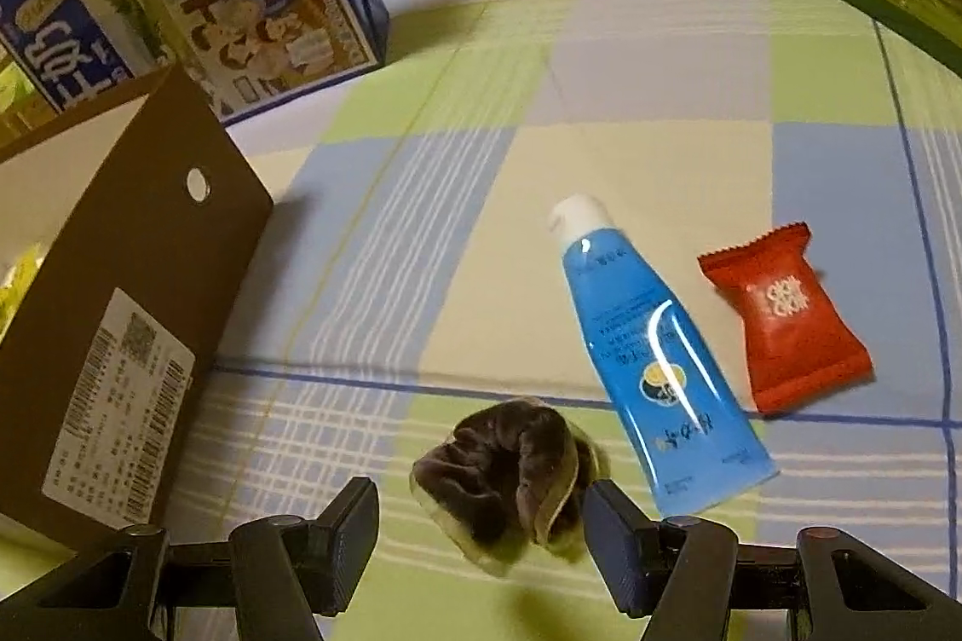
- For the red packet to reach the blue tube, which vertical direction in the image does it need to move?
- down
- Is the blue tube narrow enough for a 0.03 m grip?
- no
